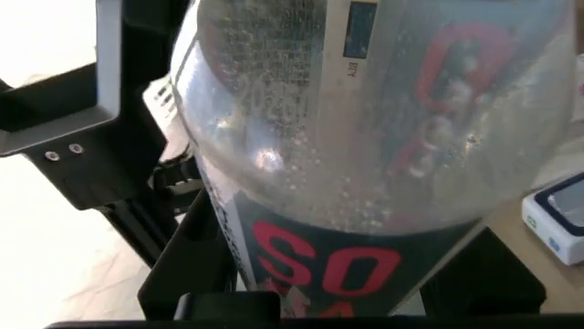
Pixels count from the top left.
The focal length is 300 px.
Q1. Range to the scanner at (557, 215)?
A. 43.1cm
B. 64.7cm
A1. A

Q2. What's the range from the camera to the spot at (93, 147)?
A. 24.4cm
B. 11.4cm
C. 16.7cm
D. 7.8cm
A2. A

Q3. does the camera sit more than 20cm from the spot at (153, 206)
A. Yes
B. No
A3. A

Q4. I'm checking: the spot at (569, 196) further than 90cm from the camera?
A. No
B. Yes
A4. A

